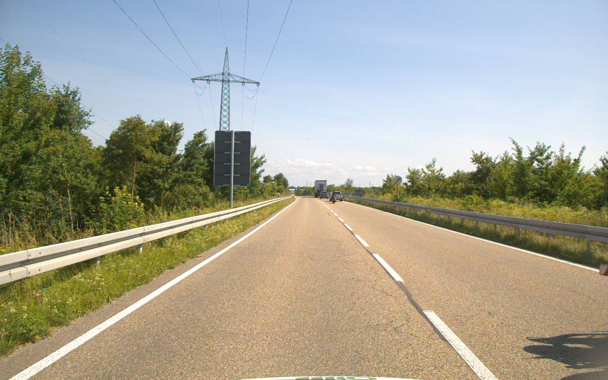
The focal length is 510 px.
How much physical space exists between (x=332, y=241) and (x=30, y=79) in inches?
436

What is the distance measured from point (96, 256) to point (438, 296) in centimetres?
514

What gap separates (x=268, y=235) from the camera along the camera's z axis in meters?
17.9

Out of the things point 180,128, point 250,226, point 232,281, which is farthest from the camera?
point 180,128

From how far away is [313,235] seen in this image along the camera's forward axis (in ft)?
59.5

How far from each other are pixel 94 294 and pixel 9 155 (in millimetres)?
9875

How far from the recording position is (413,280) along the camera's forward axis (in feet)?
29.3

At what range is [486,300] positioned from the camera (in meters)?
7.29

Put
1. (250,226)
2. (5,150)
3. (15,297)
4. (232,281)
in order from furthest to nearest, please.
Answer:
(250,226) → (5,150) → (232,281) → (15,297)

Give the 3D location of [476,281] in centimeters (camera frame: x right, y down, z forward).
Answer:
(284, 153, 869)

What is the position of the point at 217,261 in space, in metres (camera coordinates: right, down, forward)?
(-1.96, 1.52, 10.99)

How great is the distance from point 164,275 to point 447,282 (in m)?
4.94

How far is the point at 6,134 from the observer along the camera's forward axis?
14280 millimetres

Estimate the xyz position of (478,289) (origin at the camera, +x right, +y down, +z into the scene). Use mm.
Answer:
(2713, 1560, 8163)

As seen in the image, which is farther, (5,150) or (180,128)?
(180,128)

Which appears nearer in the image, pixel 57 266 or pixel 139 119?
pixel 57 266

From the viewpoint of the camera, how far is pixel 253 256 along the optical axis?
38.8 ft

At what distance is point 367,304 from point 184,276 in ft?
11.7

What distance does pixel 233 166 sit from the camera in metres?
31.8

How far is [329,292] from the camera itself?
772 cm

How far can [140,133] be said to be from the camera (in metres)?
29.4

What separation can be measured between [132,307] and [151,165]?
25.4 meters

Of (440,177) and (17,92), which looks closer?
(17,92)
